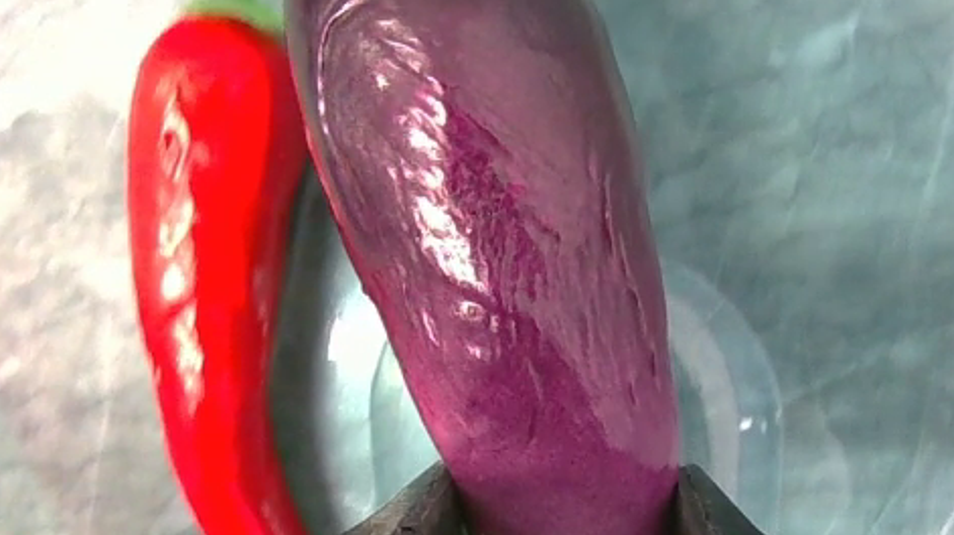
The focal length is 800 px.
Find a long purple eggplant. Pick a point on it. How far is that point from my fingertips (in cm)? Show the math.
Where the fingertips would meet: at (568, 479), depth: about 14.9 cm
Long purple eggplant: at (462, 92), depth: about 9.5 cm
Forward = object depth - fingertip depth = 9.5 - 14.9 = -5.4 cm
Right of the fingertips: about -1.1 cm
Down from the fingertips: about -5.3 cm
Straight-line distance = sqrt(forward^2 + right^2 + down^2) = sqrt((-5.4)^2 + (-1.1)^2 + (-5.3)^2) = 7.6 cm
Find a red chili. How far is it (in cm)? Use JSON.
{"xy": [213, 132], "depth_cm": 14.7}
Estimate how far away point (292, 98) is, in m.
0.15
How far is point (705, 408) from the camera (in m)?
0.18
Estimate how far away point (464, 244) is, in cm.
10.1
